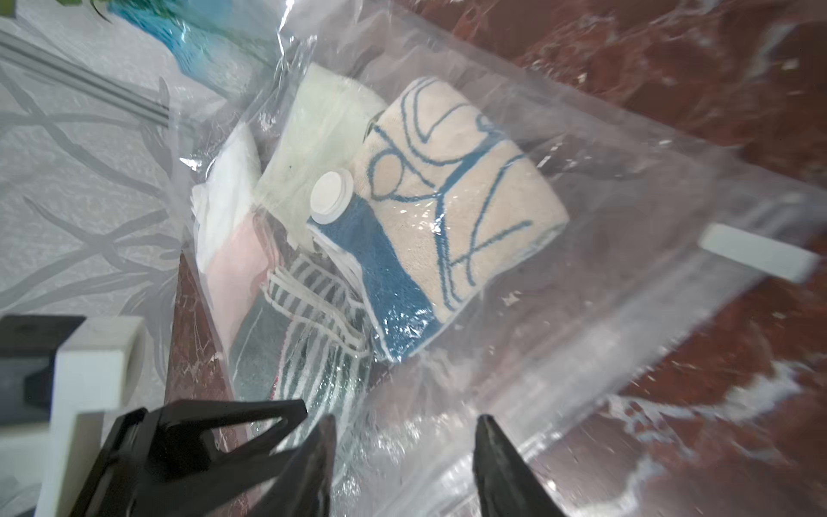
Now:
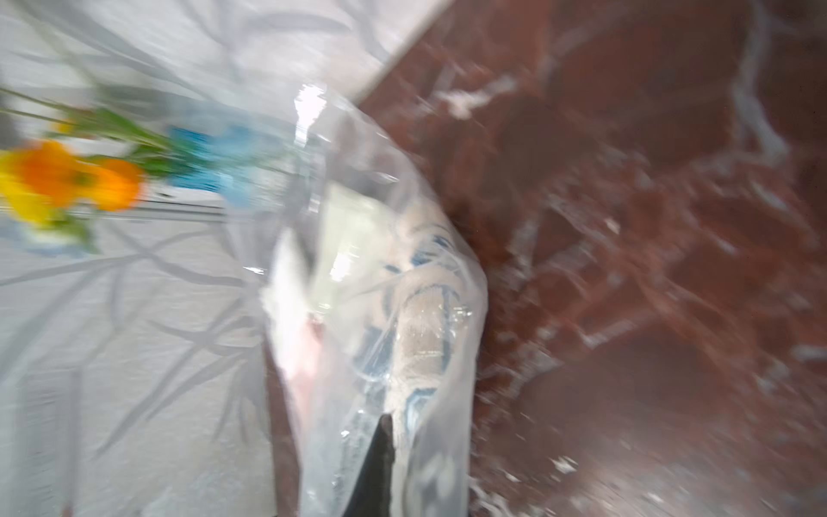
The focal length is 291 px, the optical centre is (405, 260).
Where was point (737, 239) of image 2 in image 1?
[674, 78]
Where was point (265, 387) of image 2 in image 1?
[170, 318]
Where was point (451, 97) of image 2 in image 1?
out of view
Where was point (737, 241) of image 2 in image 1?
[673, 80]
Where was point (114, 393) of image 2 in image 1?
out of view
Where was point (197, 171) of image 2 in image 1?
[151, 8]
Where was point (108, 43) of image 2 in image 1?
out of view
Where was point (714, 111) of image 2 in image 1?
out of view
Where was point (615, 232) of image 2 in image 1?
[582, 86]
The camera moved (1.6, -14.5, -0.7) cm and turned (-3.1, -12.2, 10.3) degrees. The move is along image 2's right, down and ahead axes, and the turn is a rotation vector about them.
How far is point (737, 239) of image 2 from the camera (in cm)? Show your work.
Match in image 1: (674, 78)
Lens distortion: small, but non-square pixels can throw off triangulation
Depth ~ 15.2 cm
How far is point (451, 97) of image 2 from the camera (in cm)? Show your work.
Match in image 1: out of view, so can't triangulate
Depth ~ 28.6 cm
